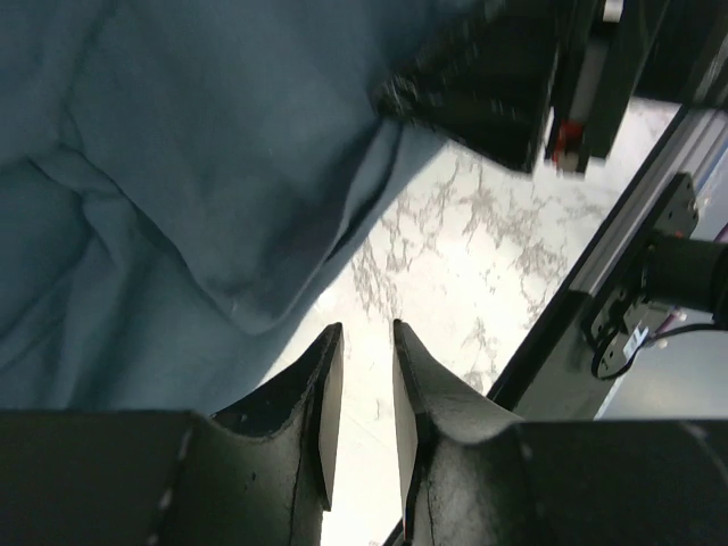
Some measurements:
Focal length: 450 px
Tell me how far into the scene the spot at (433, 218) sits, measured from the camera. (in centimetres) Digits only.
26.4

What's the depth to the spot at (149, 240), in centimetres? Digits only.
16.9

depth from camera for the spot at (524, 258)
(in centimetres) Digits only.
32.2

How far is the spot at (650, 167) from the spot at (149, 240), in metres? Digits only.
0.422

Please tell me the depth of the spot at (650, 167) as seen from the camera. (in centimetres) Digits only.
40.4

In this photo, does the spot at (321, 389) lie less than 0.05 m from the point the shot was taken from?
Nope.

